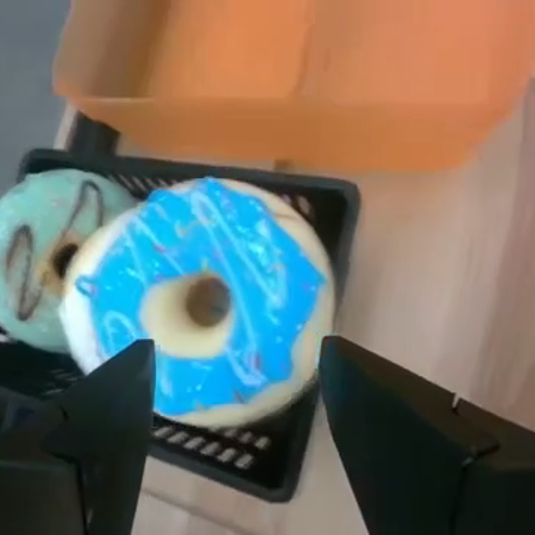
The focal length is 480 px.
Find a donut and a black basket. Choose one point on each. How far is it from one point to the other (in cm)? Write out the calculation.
Donut: at (201, 274), depth ~ 15.9 cm
Black basket: at (250, 458), depth ~ 17.1 cm
Offset in the image plane ~ 6.8 cm
Depth offset = 17.1 - 15.9 = 1.2 cm
Straight-line distance = sqrt(offset in the image plane**2 + depth offset**2) = sqrt(6.8**2 + 1.2**2) = 6.9 cm
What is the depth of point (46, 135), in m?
1.457
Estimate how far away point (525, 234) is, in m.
0.195
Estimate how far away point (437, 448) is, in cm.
6.3
